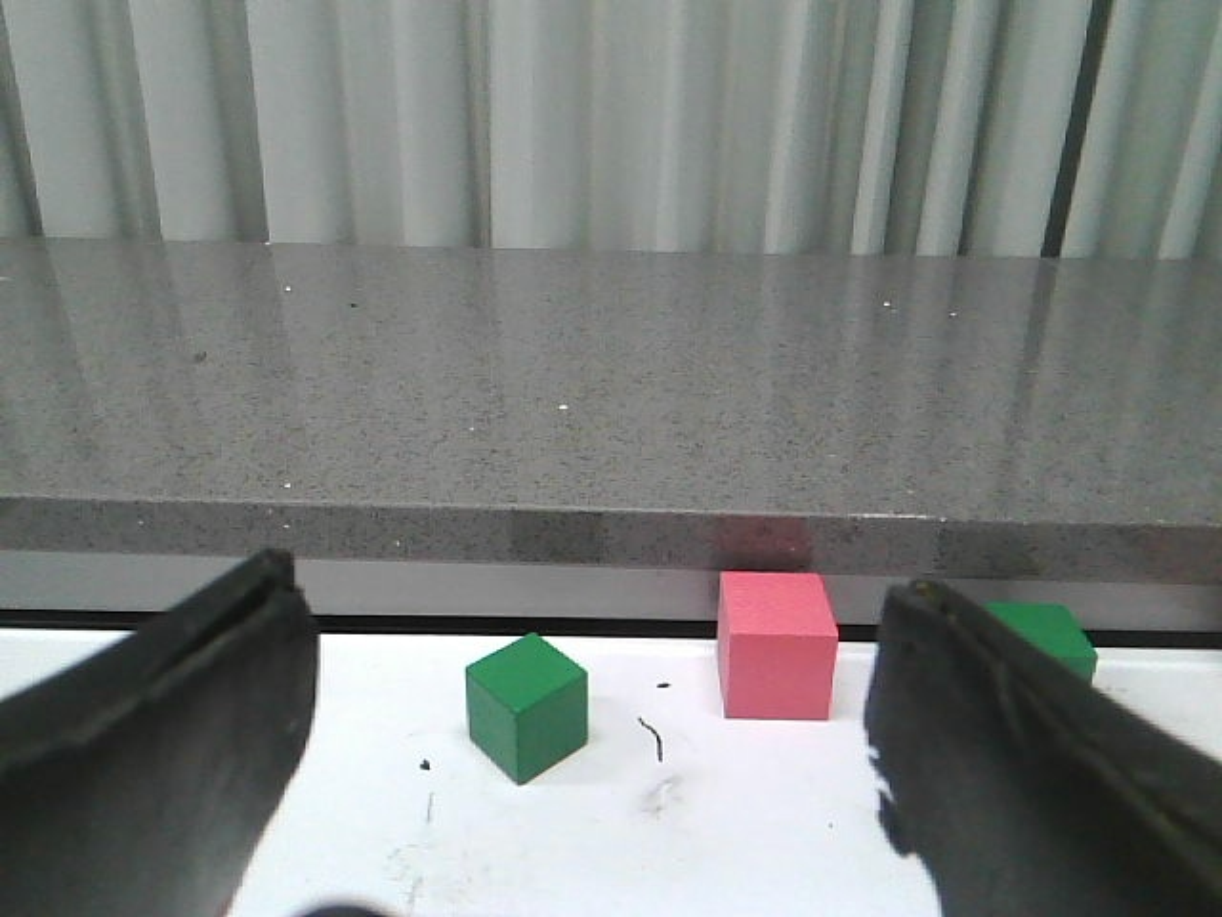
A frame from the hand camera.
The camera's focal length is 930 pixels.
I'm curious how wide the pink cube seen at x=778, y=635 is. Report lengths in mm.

65 mm

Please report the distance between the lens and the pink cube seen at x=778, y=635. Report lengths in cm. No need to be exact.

51 cm

